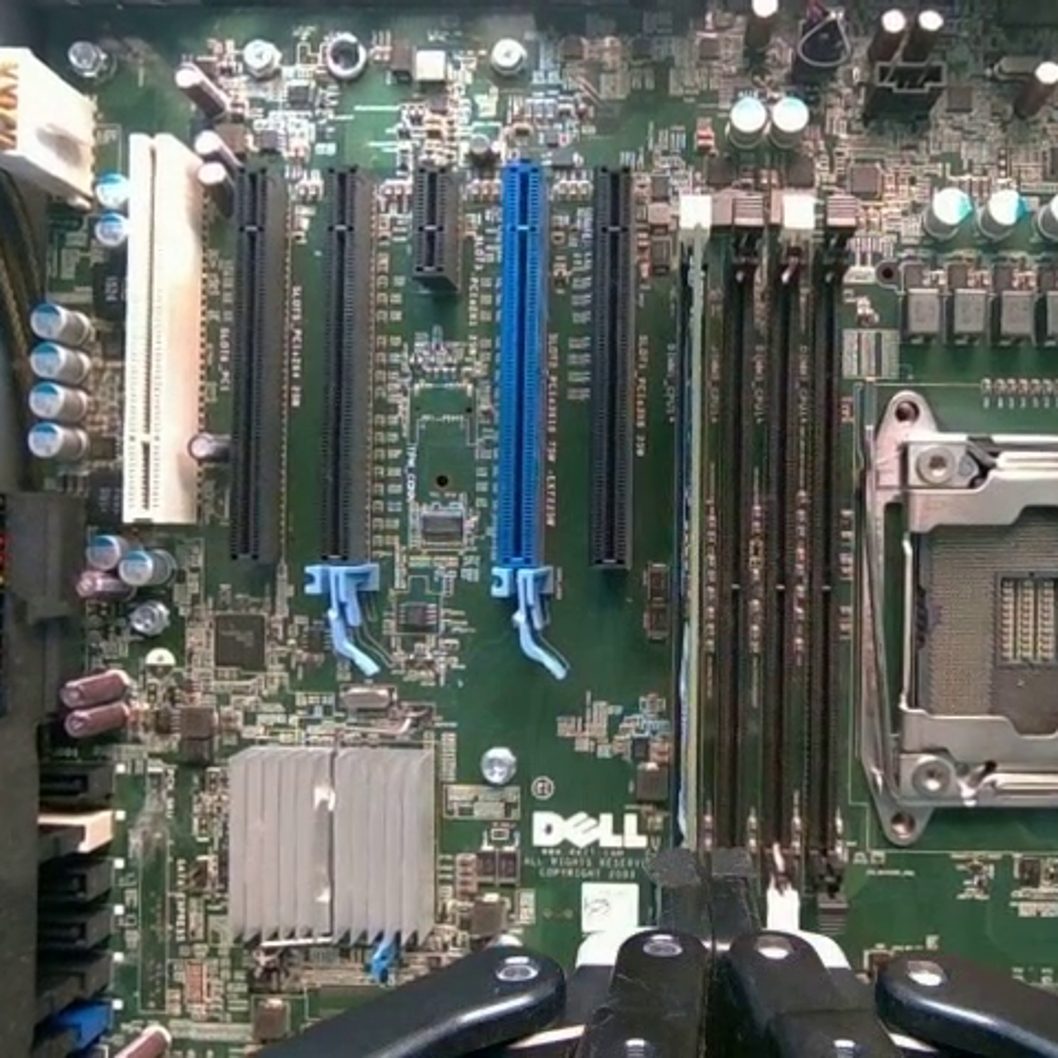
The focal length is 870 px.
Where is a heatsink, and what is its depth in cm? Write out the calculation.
Location: (331, 825)
Opposite edges: (230, 844), (435, 844)
Size in the image = 435 - 230 = 205 px
True size ≈ 4.5 cm
Distance = focal length · true size / size in the image = 870 · 4.5 / 205 = 19.1 cm
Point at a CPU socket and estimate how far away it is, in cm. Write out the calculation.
Location: (1026, 655)
Opposite edges: (1030, 806), (1033, 436)
Size in the image = √((1033 - 1030)² + (806 - 436)²) = 370 px
True size ≈ 8.4 cm
Distance = focal length · true size / size in the image = 870 · 8.4 / 370 = 19.8 cm
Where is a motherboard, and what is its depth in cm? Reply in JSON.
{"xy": [613, 435], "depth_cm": 19.4}
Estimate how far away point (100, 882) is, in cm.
19.9
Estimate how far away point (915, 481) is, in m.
0.196
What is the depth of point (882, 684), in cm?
19.6
